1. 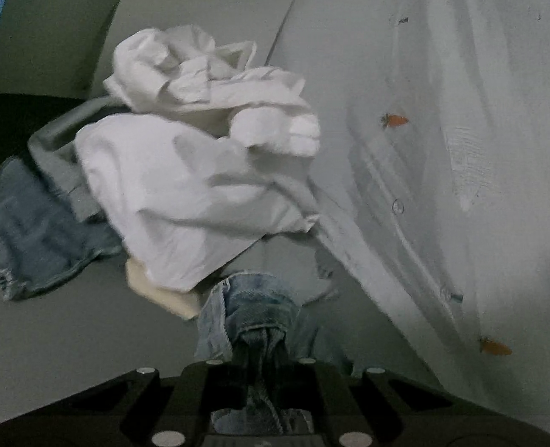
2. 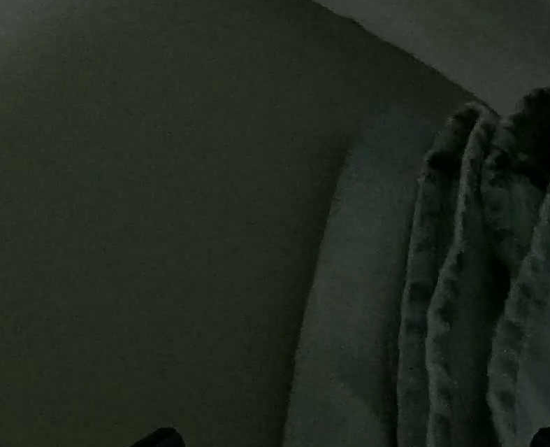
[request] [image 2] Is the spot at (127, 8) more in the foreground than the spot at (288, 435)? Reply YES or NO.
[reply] NO.
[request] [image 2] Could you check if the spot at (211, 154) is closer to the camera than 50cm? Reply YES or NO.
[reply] YES.
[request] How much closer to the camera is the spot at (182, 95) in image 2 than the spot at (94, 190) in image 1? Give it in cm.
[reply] 7.3
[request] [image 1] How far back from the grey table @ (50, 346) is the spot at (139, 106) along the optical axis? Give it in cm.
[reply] 10.7
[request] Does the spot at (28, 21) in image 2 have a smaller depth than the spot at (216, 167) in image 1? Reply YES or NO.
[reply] YES.
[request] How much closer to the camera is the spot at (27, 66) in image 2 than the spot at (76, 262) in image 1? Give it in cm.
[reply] 7.7
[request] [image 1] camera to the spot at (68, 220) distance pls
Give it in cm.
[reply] 30.9
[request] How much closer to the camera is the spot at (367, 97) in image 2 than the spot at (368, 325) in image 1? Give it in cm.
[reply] 22.1
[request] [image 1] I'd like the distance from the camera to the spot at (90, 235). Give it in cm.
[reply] 32.0
